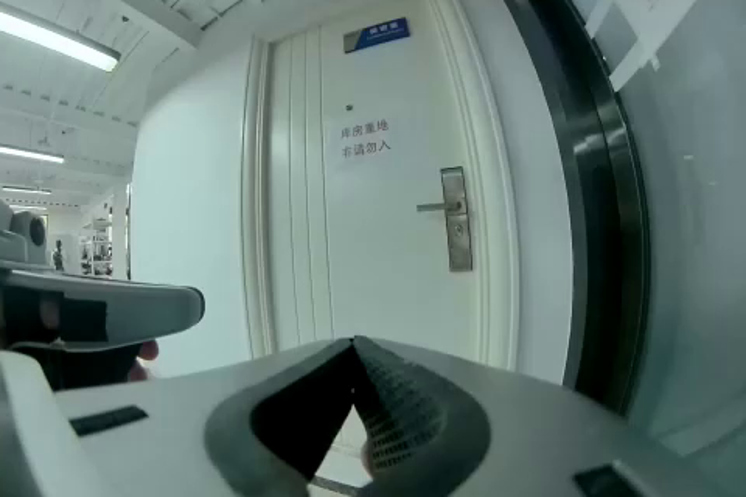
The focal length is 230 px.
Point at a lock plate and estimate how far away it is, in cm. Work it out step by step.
Location: (453, 219)
Edges: (452, 167), (462, 271)
Span in pixels = sqrt((462 - 452)^2 + (271 - 167)^2) = 104 px
True span: about 33.3 cm
Depth = focal length * true span / span in pixels = 230 * 33.3 / 104 = 73.6 cm
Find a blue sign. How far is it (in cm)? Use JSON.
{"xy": [373, 33], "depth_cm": 83.9}
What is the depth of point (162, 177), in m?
1.26
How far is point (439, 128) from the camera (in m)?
0.74
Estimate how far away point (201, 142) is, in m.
1.12
